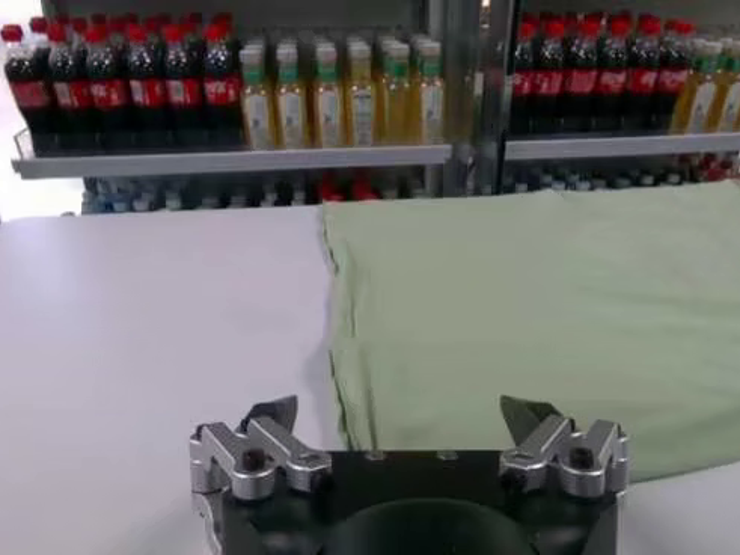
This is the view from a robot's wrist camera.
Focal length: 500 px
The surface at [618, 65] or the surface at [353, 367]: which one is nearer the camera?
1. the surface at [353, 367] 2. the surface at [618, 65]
1

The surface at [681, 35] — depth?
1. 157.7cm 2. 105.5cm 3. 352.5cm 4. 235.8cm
2

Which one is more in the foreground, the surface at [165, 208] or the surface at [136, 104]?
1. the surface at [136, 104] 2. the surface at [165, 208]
1

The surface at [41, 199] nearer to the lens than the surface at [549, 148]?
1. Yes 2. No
2

